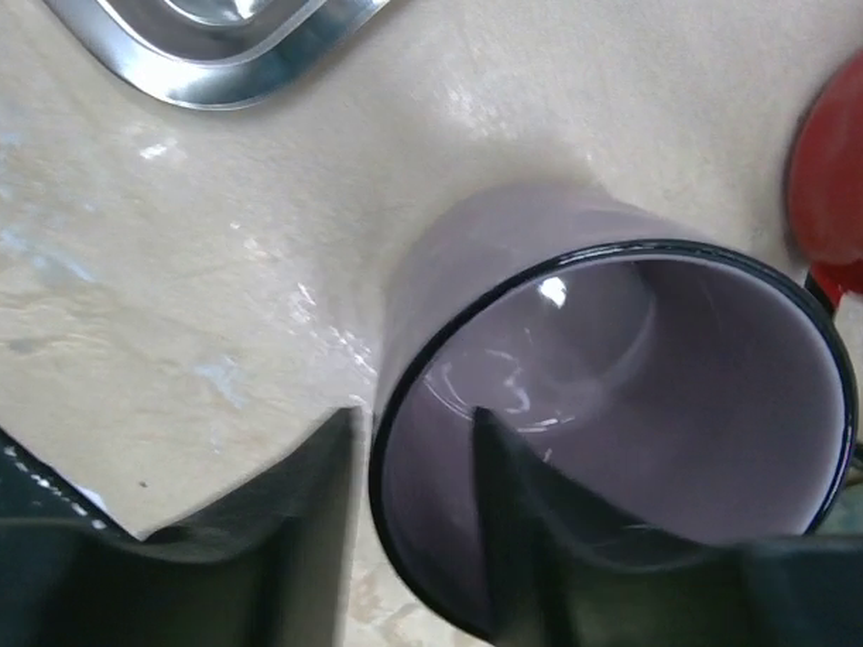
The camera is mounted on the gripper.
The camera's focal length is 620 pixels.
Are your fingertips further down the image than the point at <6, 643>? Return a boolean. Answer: False
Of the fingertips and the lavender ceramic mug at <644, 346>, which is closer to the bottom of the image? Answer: The fingertips
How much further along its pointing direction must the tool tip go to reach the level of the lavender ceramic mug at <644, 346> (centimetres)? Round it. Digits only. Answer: 5
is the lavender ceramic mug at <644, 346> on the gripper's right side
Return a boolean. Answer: True
